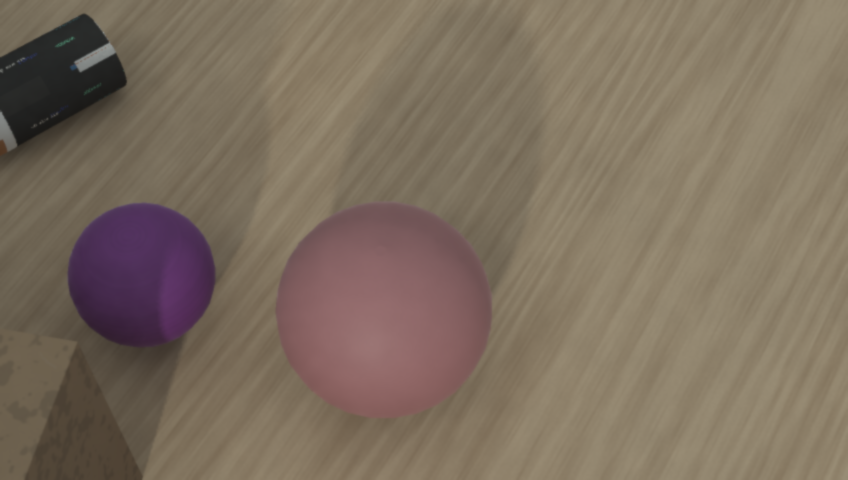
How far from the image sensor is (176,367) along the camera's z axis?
358 millimetres

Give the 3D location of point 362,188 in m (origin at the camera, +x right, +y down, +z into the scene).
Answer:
(-0.019, -0.016, 0.392)

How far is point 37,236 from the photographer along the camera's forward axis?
1.256 feet

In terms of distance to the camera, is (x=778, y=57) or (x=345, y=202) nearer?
(x=345, y=202)

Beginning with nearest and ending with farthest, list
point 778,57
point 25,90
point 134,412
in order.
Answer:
point 134,412
point 25,90
point 778,57

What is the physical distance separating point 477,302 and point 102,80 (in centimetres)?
15.1

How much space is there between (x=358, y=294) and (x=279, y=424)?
0.060 metres

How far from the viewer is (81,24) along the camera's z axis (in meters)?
0.395

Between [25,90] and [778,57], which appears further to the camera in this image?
[778,57]

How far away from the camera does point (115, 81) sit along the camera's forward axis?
400mm

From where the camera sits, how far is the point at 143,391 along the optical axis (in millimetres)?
354

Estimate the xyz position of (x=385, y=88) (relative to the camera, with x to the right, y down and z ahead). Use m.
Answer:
(-0.012, -0.049, 0.414)

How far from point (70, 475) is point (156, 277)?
0.211 feet

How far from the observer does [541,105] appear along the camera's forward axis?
409 mm

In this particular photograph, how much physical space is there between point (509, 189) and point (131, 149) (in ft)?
0.391

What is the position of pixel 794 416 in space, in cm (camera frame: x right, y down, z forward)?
(10.1, 4.8, 34.9)

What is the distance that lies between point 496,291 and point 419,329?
0.067 metres

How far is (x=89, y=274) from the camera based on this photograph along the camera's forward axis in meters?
0.335

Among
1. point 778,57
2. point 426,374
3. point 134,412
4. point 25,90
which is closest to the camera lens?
point 426,374

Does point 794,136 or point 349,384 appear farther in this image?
point 794,136

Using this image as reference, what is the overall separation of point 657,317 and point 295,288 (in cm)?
11.1

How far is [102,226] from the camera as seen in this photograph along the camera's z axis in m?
0.339

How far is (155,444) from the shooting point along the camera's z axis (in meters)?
0.346
